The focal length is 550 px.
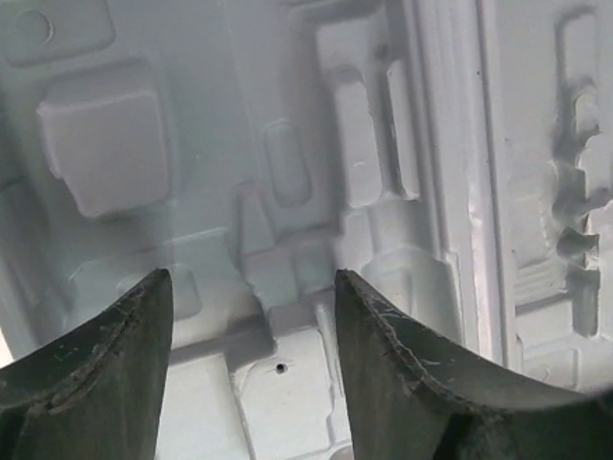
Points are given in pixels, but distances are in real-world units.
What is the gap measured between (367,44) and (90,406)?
0.337 ft

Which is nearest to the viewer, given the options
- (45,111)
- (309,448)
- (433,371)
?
(433,371)

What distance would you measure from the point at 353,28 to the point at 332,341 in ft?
0.278

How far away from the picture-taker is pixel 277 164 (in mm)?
144

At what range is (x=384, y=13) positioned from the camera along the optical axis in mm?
132

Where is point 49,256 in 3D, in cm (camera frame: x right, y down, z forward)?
(-6.6, 0.7, 13.4)

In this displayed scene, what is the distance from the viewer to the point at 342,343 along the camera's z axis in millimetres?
139

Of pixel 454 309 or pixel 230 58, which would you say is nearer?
pixel 230 58

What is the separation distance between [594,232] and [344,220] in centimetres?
7.5

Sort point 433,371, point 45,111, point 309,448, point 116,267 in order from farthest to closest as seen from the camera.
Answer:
point 309,448 → point 116,267 → point 45,111 → point 433,371

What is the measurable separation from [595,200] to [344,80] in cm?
8.5

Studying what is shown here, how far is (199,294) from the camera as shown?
15.1 cm

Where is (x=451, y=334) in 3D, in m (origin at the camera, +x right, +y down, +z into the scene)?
(0.042, 0.031, 0.164)

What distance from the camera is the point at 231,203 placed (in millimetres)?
145

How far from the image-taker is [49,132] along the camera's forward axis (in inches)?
4.71

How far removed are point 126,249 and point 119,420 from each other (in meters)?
0.059

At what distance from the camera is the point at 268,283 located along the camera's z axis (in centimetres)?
15.1

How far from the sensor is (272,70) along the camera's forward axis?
0.137m

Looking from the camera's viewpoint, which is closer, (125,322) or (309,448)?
(125,322)

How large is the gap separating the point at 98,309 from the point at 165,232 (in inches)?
1.13

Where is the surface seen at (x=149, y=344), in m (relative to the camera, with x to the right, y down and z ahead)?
(-0.034, 0.025, 0.115)

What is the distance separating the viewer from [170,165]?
129mm

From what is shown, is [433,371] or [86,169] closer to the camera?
[433,371]
